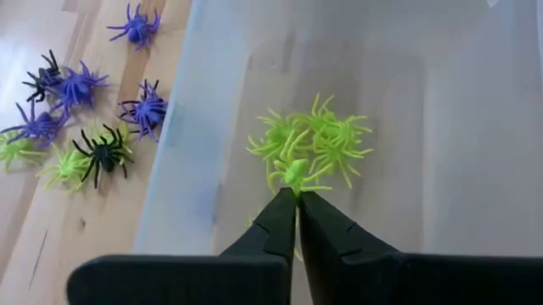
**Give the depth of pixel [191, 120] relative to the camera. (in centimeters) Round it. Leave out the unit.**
16

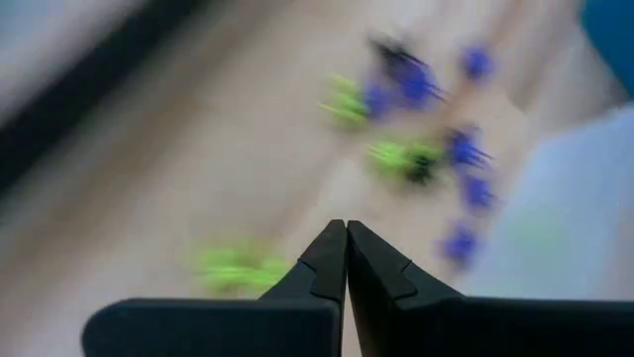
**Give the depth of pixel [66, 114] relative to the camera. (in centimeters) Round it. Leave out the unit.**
12

